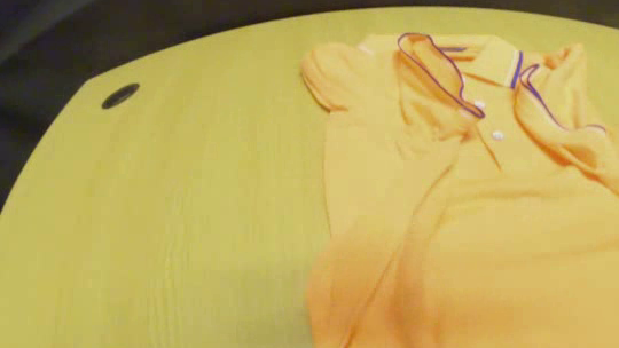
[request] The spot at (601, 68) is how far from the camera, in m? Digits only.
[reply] 0.364
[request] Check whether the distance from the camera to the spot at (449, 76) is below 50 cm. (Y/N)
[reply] Y
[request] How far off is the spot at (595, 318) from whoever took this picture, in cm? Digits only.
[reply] 13.6
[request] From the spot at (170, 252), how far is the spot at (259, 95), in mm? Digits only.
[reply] 204
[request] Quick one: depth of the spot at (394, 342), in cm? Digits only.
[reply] 15.5
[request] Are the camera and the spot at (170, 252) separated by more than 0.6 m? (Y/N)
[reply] N
